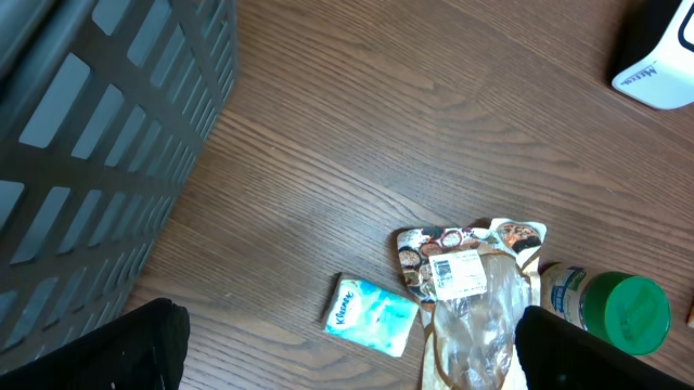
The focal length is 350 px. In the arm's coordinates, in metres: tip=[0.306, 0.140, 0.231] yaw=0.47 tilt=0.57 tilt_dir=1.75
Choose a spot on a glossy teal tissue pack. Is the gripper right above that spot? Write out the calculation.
Glossy teal tissue pack: pixel (370, 314)
Going straight down, the gripper lands at: (301, 252)
Offset right in the image: about 0.060 m
Offset up in the image: about -0.053 m
Image right, in the arm's axes = (cos(yaw), sin(yaw)) = (cos(0.47), sin(0.47)) = (0.892, 0.453)
Image up, in the arm's axes = (-sin(yaw), cos(yaw)) = (-0.453, 0.892)
Move = offset right * image right + offset up * image up = 0.060 * (0.892, 0.453) + (-0.053) * (-0.453, 0.892) = (0.078, -0.020) m
Goal = tip + move = (0.306, 0.140) + (0.078, -0.020) = (0.384, 0.120) m
Length of the move = sqrt(0.078^2 + (-0.020)^2) = 0.081 m
Lined up (within 0.02 m)? 0.081 >= 0.02, so no
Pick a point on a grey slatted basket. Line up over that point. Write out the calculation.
Grey slatted basket: pixel (71, 243)
Going straight down, the gripper lands at: (301, 252)
Offset right in the image: about -0.105 m
Offset up in the image: about 0.016 m
Image right, in the arm's axes = (cos(yaw), sin(yaw)) = (cos(0.47), sin(0.47)) = (0.892, 0.453)
Image up, in the arm's axes = (-sin(yaw), cos(yaw)) = (-0.453, 0.892)
Move = offset right * image right + offset up * image up = -0.105 * (0.892, 0.453) + 0.016 * (-0.453, 0.892) = (-0.101, -0.033) m
Goal = tip + move = (0.306, 0.140) + (-0.101, -0.033) = (0.205, 0.107) m
Length of the move = sqrt((-0.101)^2 + (-0.033)^2) = 0.106 m
Lined up already (within 0.02 m)? 0.106 >= 0.02, so no
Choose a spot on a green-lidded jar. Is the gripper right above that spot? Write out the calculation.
Green-lidded jar: pixel (613, 302)
Going straight down, the gripper lands at: (301, 252)
Offset right in the image: about 0.252 m
Offset up in the image: about -0.037 m
Image right, in the arm's axes = (cos(yaw), sin(yaw)) = (cos(0.47), sin(0.47)) = (0.892, 0.453)
Image up, in the arm's axes = (-sin(yaw), cos(yaw)) = (-0.453, 0.892)
Move = offset right * image right + offset up * image up = 0.252 * (0.892, 0.453) + (-0.037) * (-0.453, 0.892) = (0.242, 0.081) m
Goal = tip + move = (0.306, 0.140) + (0.242, 0.081) = (0.548, 0.221) m
Length of the move = sqrt(0.242^2 + 0.081^2) = 0.255 m
Lined up (within 0.02 m)? 0.255 >= 0.02, so no
